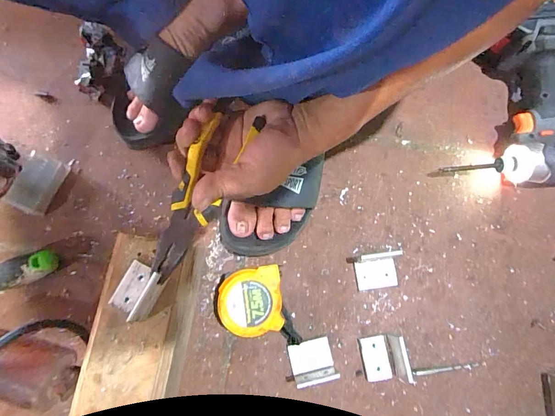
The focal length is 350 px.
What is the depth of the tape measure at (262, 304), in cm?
39.1
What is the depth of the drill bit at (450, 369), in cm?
39.7
